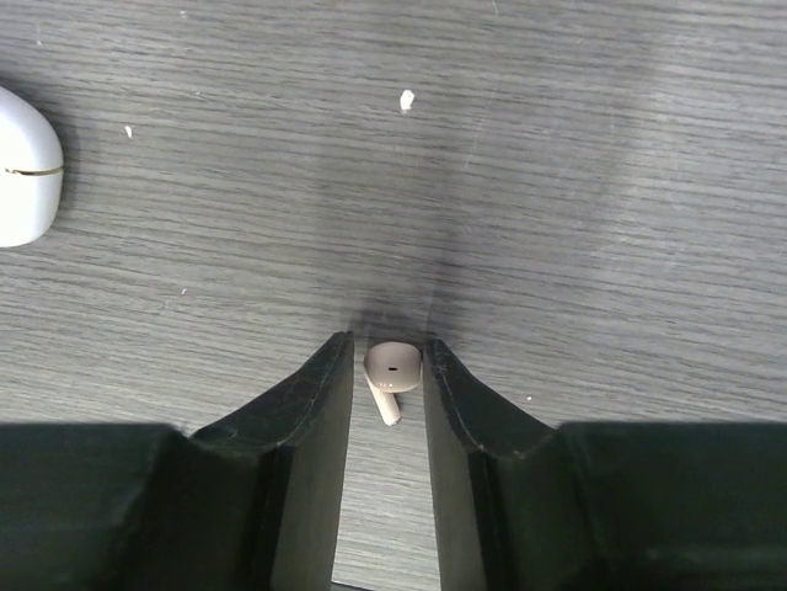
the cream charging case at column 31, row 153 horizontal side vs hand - Left
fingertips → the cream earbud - 0.4 centimetres
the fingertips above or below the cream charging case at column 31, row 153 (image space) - Below
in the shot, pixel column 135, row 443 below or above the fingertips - Below
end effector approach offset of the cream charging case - 2.7 centimetres
